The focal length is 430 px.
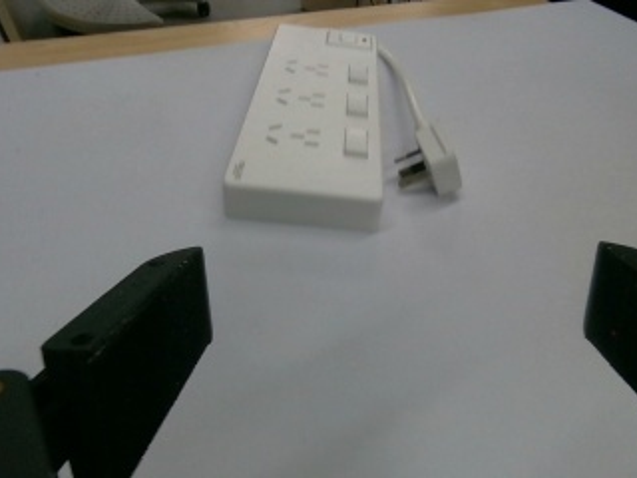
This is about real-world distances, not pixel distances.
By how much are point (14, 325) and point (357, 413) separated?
0.495ft

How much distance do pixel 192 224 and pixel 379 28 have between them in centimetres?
32.2

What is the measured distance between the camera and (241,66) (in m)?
0.37

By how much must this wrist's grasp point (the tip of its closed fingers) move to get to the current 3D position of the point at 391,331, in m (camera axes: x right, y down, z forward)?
(0.016, 0.036, 0.090)

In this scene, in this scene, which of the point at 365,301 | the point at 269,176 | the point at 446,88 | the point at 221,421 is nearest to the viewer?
the point at 221,421

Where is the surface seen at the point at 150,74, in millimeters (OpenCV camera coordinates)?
(-130, -128, 346)

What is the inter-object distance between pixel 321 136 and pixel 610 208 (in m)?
0.20

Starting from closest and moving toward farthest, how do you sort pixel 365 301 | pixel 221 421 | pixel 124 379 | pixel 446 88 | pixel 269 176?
pixel 124 379, pixel 221 421, pixel 365 301, pixel 269 176, pixel 446 88

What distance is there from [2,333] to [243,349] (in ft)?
0.33

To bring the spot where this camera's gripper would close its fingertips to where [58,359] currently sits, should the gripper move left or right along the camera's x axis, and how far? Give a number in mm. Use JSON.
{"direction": "left", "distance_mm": 54}

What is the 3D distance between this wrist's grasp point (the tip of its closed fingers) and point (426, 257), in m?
0.13

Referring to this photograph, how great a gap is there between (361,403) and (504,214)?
156 millimetres

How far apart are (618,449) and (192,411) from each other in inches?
6.87

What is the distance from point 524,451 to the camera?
0.17m

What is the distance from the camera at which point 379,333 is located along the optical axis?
20.0cm

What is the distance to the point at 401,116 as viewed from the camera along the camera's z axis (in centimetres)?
33.3

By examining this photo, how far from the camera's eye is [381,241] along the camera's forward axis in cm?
24.1

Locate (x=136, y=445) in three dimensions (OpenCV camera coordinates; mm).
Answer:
(-29, 33, 72)

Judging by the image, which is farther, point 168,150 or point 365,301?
point 168,150

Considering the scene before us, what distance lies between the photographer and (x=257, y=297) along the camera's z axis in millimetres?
211

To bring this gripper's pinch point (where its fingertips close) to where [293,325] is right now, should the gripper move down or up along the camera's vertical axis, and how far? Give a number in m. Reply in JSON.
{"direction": "down", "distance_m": 0.032}

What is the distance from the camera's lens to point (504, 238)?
249mm

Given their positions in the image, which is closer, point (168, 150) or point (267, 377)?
point (267, 377)

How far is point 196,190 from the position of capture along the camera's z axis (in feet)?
0.85

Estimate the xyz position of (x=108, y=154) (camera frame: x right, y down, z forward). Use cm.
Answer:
(-12.9, -5.2, 27.7)

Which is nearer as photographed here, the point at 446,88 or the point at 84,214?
the point at 84,214

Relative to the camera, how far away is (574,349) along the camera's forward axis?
199 millimetres
